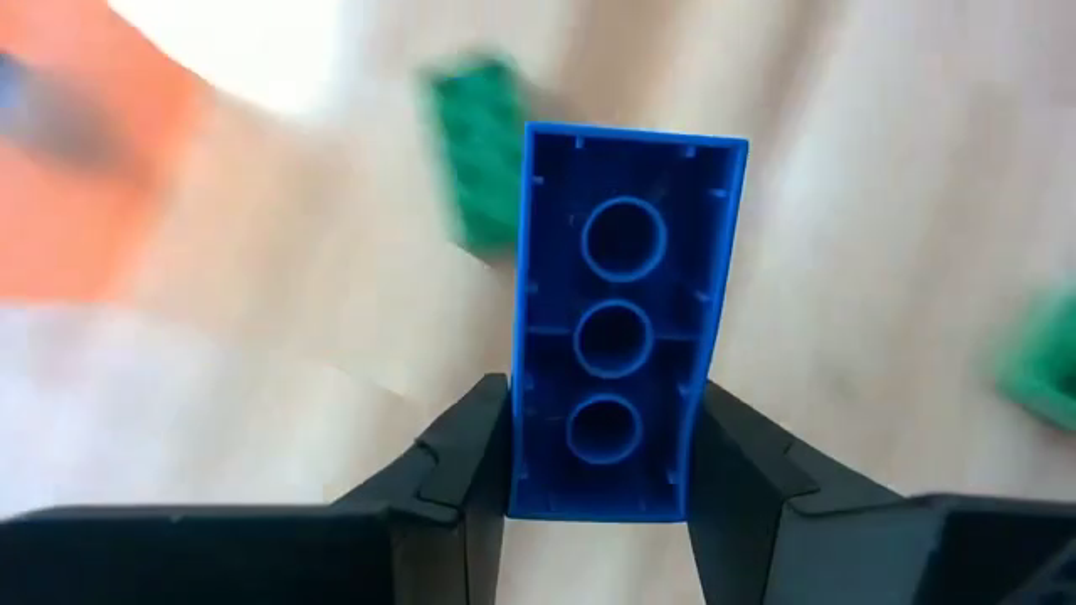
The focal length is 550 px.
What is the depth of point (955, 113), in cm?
16.9
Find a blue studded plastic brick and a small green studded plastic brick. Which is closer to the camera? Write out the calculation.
Blue studded plastic brick: at (629, 190), depth ≈ 8.2 cm
Small green studded plastic brick: at (476, 94), depth ≈ 18.1 cm
Comparison: 8.2 < 18.1
Closer to the camera: blue studded plastic brick
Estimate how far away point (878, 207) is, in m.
0.171
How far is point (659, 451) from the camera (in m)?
0.093
